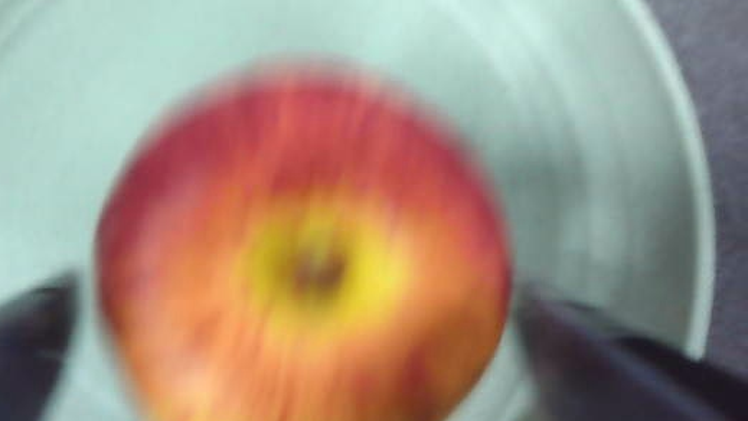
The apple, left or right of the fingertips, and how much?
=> 0.001 metres right.
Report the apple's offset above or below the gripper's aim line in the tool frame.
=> 0.022 metres up.
